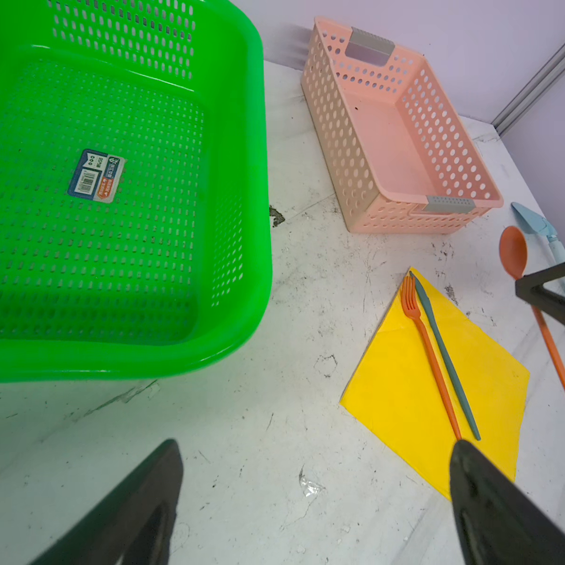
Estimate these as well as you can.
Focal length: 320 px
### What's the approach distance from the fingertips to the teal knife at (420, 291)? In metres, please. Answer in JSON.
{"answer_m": 0.288}

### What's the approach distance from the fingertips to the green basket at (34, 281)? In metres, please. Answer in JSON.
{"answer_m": 0.156}

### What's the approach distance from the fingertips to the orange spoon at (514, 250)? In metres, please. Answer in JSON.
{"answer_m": 0.215}

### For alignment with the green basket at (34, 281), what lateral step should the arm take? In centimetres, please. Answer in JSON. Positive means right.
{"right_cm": -21.4}

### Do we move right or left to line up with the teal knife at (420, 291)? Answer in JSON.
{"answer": "right"}

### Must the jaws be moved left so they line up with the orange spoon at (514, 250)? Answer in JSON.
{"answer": false}

